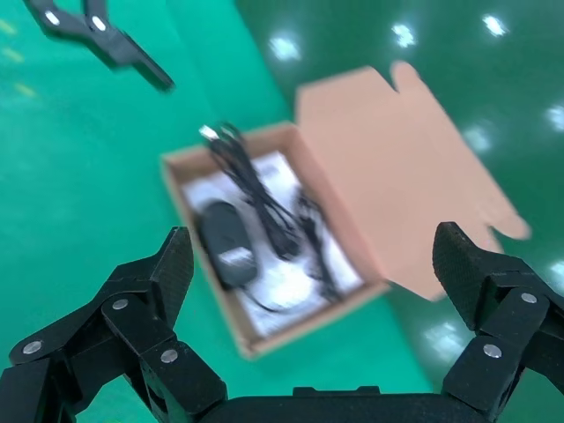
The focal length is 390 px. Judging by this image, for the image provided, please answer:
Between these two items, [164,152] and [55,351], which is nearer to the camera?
[55,351]

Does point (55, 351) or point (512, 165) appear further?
point (512, 165)

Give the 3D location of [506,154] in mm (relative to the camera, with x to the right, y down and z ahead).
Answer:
(342, -87, 579)

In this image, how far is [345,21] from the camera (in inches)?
28.32

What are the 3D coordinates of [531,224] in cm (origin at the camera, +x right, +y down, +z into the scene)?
(35.6, 1.8, 53.8)

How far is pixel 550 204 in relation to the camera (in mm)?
558

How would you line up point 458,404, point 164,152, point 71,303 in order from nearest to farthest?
point 458,404 → point 71,303 → point 164,152

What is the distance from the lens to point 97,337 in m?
0.097

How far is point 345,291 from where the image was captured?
0.482 metres

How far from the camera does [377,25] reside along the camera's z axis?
2.334ft

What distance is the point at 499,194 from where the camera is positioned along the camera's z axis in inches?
21.10

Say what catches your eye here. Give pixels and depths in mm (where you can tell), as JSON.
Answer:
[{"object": "cable", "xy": [259, 189]}, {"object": "mouse", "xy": [226, 237], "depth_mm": 452}]

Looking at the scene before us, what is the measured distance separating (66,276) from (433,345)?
0.440 m

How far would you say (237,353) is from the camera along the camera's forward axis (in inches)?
16.48

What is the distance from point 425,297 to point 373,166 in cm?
18.0

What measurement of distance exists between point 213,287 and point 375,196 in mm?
232

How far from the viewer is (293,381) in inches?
16.59

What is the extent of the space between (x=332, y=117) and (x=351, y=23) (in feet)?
0.967
